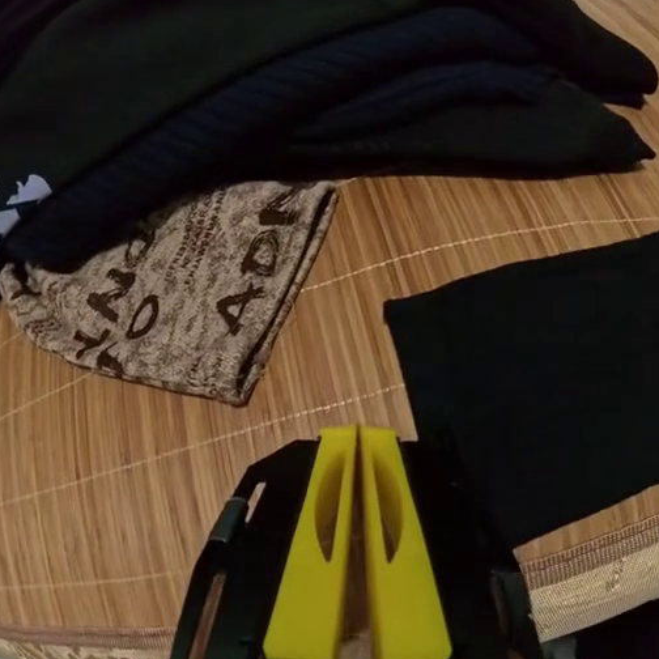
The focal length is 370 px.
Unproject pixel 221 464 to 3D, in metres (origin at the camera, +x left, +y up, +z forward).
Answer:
(0.060, -0.071, 0.187)

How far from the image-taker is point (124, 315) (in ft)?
0.765

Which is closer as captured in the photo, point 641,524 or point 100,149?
point 641,524

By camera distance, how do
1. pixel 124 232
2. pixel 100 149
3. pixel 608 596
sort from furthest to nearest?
pixel 124 232 → pixel 100 149 → pixel 608 596

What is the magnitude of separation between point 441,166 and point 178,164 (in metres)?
0.158

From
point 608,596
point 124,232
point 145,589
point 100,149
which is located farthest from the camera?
point 124,232

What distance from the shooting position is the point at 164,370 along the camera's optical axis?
0.194 m

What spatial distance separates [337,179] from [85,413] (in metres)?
0.226

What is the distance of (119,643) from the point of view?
158 millimetres

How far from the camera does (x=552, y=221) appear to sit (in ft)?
0.662

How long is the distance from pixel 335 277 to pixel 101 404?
17.0 centimetres

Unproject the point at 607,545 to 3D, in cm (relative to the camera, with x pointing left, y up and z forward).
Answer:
(-14.3, -9.9, 13.0)

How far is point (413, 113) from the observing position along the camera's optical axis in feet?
0.670

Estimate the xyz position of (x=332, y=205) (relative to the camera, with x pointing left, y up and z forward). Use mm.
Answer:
(-1, 77, 228)

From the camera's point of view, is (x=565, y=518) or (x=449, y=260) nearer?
(x=565, y=518)

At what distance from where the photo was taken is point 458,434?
0.521 ft

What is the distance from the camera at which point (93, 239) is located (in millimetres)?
241

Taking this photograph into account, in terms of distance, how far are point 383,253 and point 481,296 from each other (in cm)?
6.0

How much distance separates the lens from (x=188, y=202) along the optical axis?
0.241m

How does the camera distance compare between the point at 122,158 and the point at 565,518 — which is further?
the point at 122,158

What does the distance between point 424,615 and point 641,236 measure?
0.260m

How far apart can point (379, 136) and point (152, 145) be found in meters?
0.134

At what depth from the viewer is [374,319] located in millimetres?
198
